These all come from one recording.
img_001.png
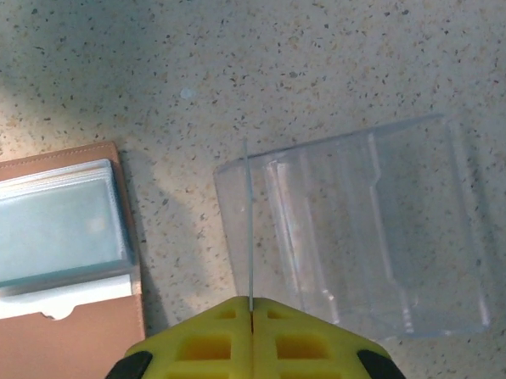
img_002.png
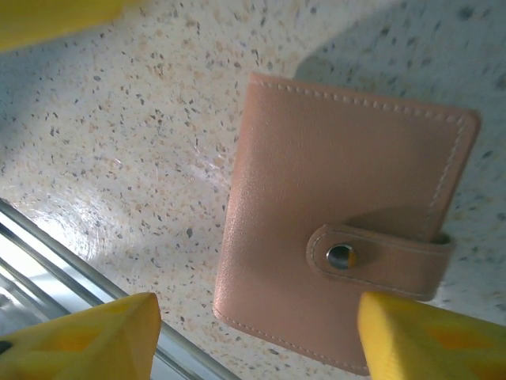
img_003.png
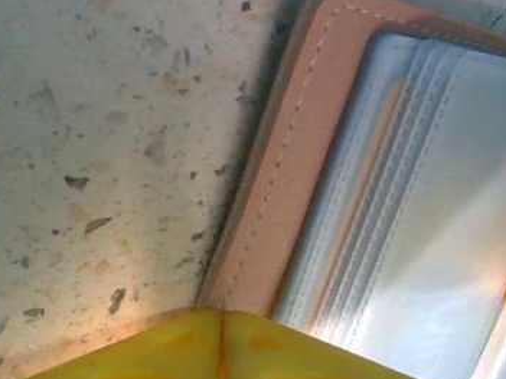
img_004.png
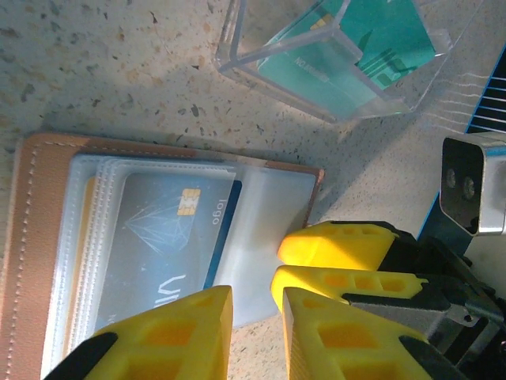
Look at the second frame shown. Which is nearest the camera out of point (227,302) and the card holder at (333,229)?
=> card holder at (333,229)
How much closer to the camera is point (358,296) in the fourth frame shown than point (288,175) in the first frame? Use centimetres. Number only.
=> 9.5
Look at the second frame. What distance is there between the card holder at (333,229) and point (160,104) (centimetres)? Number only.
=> 9.7
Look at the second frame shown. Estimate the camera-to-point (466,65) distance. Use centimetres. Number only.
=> 9.8
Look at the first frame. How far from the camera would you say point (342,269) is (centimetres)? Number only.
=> 21.5
